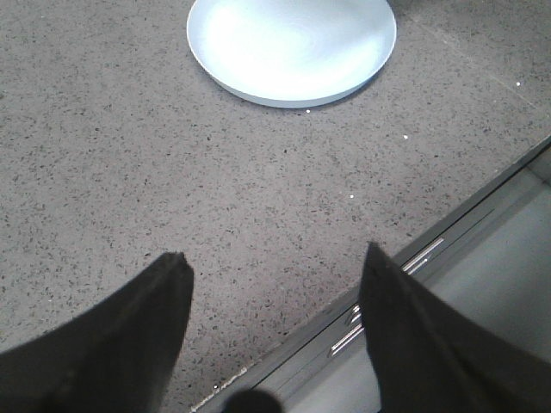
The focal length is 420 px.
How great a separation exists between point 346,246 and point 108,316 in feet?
0.72

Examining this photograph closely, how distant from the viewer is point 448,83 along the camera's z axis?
14.30 inches

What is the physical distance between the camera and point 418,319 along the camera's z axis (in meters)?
0.09

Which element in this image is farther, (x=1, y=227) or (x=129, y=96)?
(x=129, y=96)

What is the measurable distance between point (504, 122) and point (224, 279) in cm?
25.3

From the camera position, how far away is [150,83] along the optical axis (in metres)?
0.36

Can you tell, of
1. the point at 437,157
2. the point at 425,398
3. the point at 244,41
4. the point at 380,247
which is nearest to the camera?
the point at 425,398

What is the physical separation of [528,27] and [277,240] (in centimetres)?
32.1

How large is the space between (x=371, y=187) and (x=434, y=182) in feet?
0.15

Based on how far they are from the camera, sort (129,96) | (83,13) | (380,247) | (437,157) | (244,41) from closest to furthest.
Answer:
(380,247) < (437,157) < (129,96) < (244,41) < (83,13)

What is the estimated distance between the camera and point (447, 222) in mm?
309

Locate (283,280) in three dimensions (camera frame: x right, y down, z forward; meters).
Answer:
(0.005, 0.061, 0.274)

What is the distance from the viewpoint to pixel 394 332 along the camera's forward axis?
0.317ft

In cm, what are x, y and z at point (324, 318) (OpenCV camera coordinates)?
(3.1, 8.4, 27.2)

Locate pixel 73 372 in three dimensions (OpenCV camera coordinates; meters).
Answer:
(-0.030, 0.028, 0.064)

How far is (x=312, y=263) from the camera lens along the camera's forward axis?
0.28 m

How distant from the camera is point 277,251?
28.4 cm

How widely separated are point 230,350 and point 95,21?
0.33 metres

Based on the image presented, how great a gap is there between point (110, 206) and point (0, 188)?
84 mm

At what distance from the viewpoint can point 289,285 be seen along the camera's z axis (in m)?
0.27

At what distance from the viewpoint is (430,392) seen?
79mm

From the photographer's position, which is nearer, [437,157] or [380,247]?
[380,247]

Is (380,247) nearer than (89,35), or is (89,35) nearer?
(380,247)
